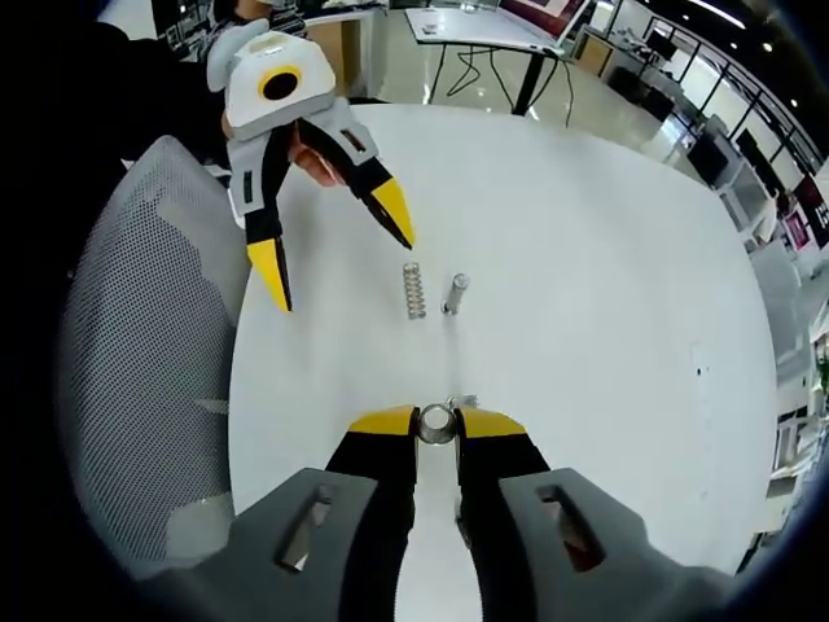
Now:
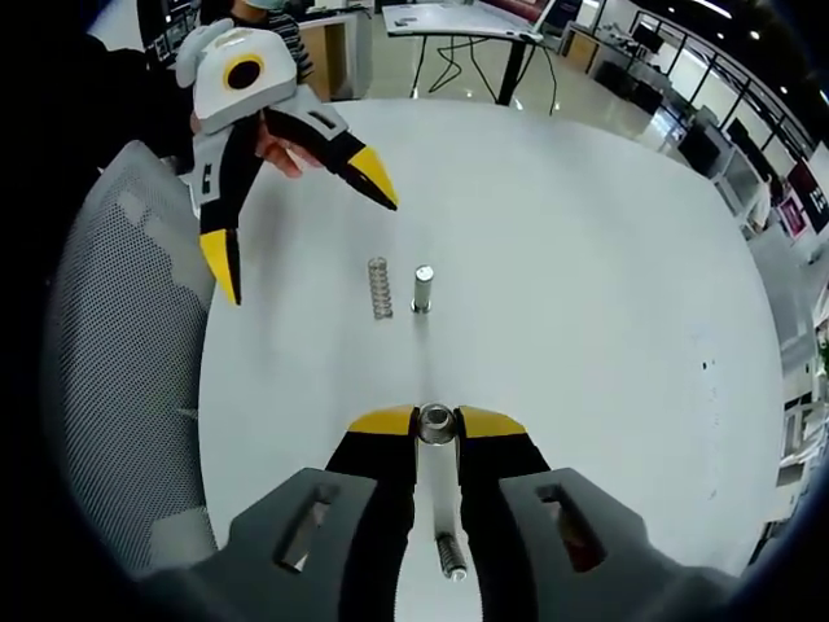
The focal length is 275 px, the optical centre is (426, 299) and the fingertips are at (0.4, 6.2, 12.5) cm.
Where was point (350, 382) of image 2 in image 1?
[382, 378]
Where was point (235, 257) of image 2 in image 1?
[283, 264]
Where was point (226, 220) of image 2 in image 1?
[272, 229]
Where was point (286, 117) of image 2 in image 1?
[320, 132]
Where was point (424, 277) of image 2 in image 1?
[461, 285]
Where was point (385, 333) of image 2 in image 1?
[416, 333]
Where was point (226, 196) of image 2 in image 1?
[267, 204]
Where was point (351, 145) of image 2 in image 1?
[377, 175]
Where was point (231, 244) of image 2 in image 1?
[279, 252]
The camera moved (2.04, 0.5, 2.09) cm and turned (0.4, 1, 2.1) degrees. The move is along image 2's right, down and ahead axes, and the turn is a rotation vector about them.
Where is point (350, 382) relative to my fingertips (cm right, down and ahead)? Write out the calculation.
In image 1: (382, 378)
Lens distortion: too large to triangulate
Depth by eye ≈ 19.7 cm
Right of the camera ≈ -5.8 cm
Down from the camera ≈ 6.4 cm
Offset = (right, down, depth) - fingertips = (-5.8, 6.4, 19.7) - (0.4, 6.2, 12.5) = (-6.2, 0.2, 7.2) cm
Between the fingers? no
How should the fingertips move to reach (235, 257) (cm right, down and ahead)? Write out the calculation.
In image 1: (283, 264)
Lens distortion: too large to triangulate
Depth by eye ≈ 14.1 cm
Right of the camera ≈ -12.0 cm
Down from the camera ≈ -2.6 cm
Offset = (right, down, depth) - fingertips = (-12.0, -2.6, 14.1) - (0.4, 6.2, 12.5) = (-12.4, -8.8, 1.6) cm
Between the fingers? no
